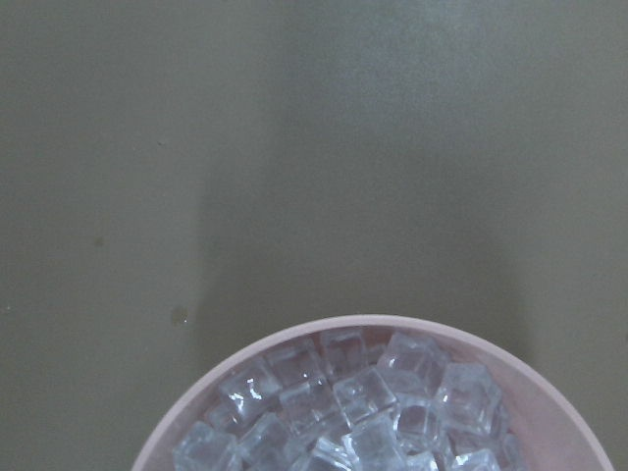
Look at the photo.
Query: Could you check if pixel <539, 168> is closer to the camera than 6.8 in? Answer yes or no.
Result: no
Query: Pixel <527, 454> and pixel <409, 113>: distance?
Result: approximately 7.7 in
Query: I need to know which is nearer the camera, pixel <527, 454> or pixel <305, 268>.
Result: pixel <527, 454>
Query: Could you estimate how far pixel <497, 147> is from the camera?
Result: approximately 10.8 in
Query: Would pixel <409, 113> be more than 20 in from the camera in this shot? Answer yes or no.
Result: no
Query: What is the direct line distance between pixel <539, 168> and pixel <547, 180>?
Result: approximately 0.3 in
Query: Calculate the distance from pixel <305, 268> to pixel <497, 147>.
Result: approximately 5.4 in
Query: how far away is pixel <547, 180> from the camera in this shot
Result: approximately 10.8 in
